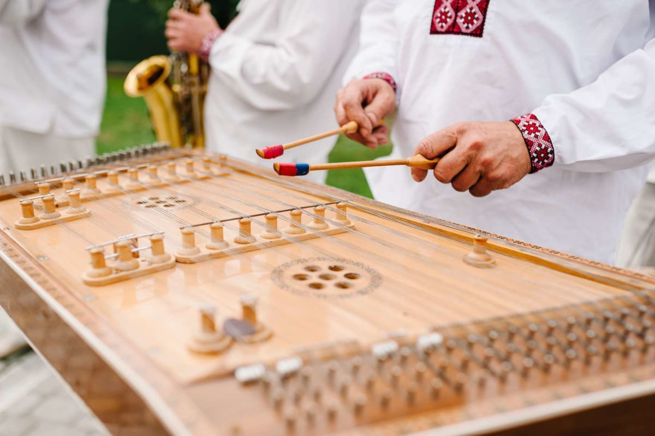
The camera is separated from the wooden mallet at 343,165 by 1059 mm.
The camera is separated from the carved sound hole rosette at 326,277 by 921 mm.
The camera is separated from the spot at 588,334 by 787 mm.
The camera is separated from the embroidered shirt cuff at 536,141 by 1066 mm.
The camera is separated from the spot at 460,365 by 754 mm.
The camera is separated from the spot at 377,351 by 757 mm.
